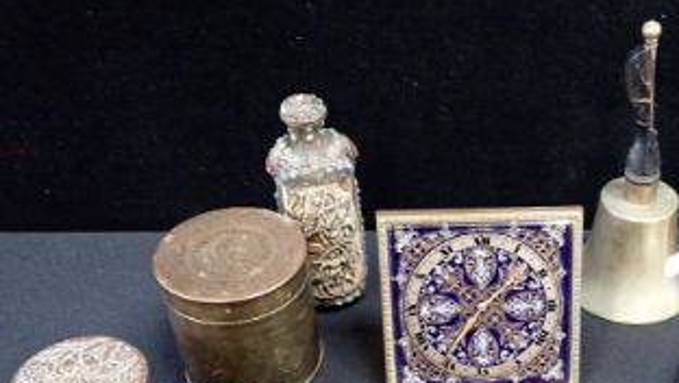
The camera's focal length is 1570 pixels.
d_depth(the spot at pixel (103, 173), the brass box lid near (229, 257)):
16.0 centimeters.
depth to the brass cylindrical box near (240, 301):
92.2 centimeters.
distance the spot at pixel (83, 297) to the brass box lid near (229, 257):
17.6 centimeters.
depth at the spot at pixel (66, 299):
107.0 centimeters.
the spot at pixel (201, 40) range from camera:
103.6 centimeters.
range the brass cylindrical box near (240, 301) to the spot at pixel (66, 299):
20.7 centimeters.
